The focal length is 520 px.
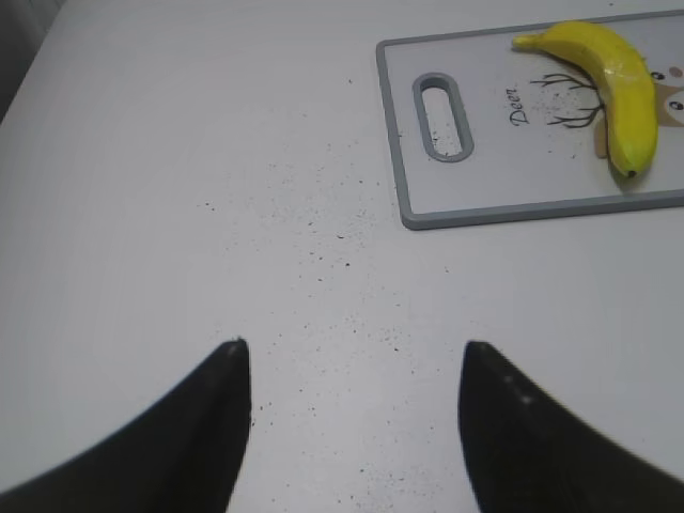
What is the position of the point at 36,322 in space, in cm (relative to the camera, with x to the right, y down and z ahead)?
(-21.7, 5.8, 37.4)

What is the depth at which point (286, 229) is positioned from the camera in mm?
404

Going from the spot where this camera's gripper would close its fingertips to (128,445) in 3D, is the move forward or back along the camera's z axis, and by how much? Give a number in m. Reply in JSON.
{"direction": "back", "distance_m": 0.044}

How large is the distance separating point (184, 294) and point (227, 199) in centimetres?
8.8

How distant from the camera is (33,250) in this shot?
409mm

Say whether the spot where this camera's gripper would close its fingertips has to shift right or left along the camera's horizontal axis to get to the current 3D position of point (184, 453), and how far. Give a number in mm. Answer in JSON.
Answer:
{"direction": "left", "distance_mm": 26}

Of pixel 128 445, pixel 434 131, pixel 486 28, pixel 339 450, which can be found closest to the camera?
pixel 128 445

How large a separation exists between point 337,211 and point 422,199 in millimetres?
67

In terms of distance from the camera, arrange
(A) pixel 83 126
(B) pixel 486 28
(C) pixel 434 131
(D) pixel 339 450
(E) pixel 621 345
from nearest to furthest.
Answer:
(D) pixel 339 450, (E) pixel 621 345, (C) pixel 434 131, (A) pixel 83 126, (B) pixel 486 28

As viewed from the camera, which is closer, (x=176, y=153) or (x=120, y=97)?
(x=176, y=153)

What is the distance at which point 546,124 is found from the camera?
17.22 inches

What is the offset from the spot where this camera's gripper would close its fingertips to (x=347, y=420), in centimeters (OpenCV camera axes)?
(0.0, 7.7, 20.0)

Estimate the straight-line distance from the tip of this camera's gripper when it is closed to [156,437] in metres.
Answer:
0.05

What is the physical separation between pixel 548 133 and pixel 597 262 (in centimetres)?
12.1

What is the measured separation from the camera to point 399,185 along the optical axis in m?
0.41

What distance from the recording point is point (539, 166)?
41.3cm

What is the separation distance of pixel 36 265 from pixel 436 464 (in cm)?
32.2

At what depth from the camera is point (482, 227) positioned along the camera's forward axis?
39.4 cm

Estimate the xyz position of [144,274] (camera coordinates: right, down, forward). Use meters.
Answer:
(-0.148, 0.025, 0.390)

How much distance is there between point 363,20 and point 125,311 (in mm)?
373

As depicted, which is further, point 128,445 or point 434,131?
point 434,131

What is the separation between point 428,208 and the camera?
39.8 centimetres

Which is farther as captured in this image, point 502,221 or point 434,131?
point 434,131

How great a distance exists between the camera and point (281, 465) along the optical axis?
1.011 feet

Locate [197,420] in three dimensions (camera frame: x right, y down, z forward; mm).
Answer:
(-24, 29, 84)

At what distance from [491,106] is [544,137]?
2.14 inches

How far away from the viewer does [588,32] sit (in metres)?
0.46
